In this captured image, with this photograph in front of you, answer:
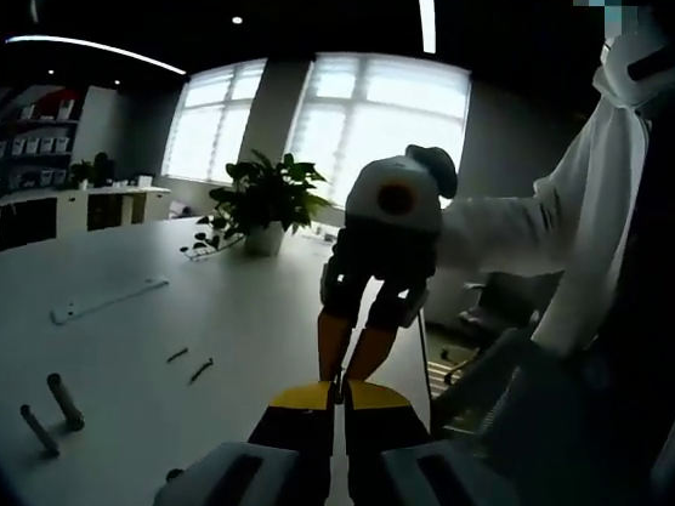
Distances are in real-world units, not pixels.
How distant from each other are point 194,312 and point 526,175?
2.74 metres

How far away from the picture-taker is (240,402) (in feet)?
0.83

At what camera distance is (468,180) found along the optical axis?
2137 millimetres

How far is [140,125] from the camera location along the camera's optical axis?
3468mm

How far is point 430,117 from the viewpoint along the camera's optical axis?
222.2 cm

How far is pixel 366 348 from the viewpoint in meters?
0.15

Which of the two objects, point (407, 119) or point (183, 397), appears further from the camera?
point (407, 119)

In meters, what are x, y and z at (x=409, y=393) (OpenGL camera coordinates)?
(0.111, -0.211, -0.337)

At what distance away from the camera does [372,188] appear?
0.594 feet

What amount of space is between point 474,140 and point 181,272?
254.9cm

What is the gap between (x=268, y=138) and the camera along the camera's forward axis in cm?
264.2

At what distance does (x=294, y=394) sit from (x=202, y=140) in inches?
155.84

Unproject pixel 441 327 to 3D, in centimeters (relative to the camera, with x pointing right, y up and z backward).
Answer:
(105.5, -73.6, -238.3)

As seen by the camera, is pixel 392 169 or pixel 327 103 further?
pixel 327 103

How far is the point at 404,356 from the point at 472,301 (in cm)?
219.4

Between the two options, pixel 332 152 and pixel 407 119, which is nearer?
pixel 407 119

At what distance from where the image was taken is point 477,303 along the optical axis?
2.10 m

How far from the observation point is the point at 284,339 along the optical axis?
0.42 metres

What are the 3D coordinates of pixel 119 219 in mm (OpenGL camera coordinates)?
(-2891, 513, -2497)

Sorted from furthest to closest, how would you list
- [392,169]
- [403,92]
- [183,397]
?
[403,92] > [183,397] > [392,169]

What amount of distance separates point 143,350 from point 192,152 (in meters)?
3.82

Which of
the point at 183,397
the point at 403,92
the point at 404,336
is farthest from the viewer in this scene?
the point at 403,92

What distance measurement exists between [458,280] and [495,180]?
1053mm
